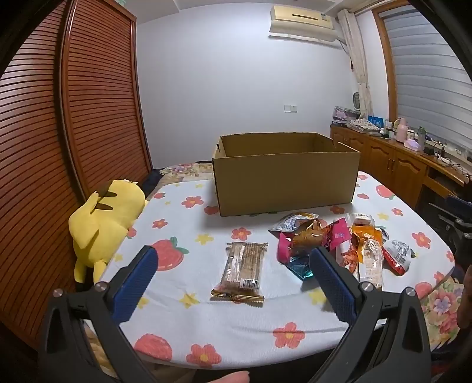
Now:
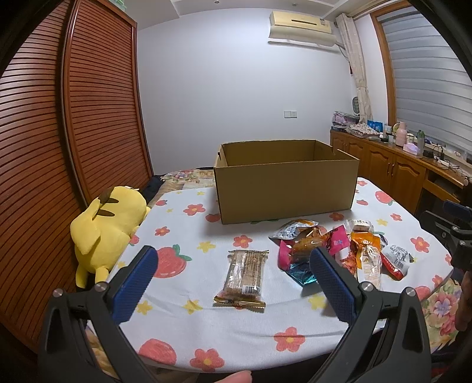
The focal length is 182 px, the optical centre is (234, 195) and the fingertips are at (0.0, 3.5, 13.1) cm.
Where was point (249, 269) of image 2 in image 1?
[248, 262]
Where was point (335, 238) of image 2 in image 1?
[336, 231]
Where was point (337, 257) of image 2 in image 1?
[338, 251]
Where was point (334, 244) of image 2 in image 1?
[335, 237]
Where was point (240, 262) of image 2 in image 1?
[238, 255]
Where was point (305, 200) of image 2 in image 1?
[305, 192]
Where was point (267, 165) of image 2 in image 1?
[266, 155]
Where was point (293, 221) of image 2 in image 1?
[293, 214]
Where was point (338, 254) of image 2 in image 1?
[339, 247]
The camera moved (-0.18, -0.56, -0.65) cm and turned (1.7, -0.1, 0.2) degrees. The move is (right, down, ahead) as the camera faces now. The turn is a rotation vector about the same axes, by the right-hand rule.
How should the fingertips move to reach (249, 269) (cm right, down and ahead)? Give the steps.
Same point in image 1: (248, 262)
Lens distortion: small
Corrected for the turn = (248, 262) rotated by (-1.7, 0.1, -0.2) degrees = (249, 268)
Parallax in y = 268 − 269 = -1 px, too small to triangulate
Estimated depth ≈ 23.1 cm
Right of the camera ≈ 2.0 cm
Down from the camera ≈ 10.0 cm
Offset = (right, down, depth) − fingertips = (2.0, 10.0, 23.1) − (0.0, 3.5, 13.1) = (2.0, 6.5, 10.0) cm
Would the fingertips close on that exact spot? no
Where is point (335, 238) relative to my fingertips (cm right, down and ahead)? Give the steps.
Same point in image 1: (336, 231)
Lens distortion: too large to triangulate
Estimated depth ≈ 22.9 cm
Right of the camera ≈ 14.7 cm
Down from the camera ≈ 6.2 cm
Offset = (right, down, depth) − fingertips = (14.7, 6.2, 22.9) − (0.0, 3.5, 13.1) = (14.7, 2.7, 9.8) cm
Would the fingertips close on that exact spot? no
